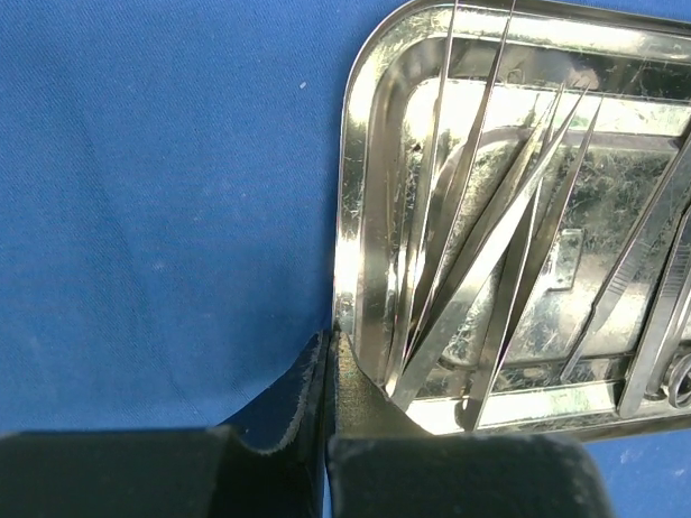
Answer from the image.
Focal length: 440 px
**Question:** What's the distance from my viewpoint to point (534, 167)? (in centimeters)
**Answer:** 14.1 centimeters.

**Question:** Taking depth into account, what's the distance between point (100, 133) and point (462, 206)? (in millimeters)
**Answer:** 108 millimeters.

